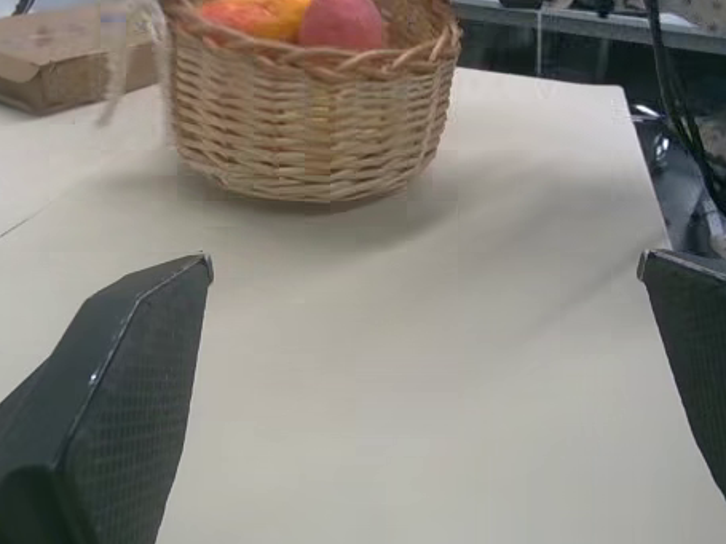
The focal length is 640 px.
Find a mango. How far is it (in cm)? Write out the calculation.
Position in the image: (343, 18)
Edges: (303, 18), (382, 18)
Size in the image = 382 - 303 = 79 px
Physical size: about 5.1 cm
Depth = focal length * physical size / size in the image = 640 * 5.1 / 79 = 41.3 cm
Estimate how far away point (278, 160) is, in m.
0.36
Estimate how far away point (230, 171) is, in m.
0.38
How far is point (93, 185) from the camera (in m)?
0.41
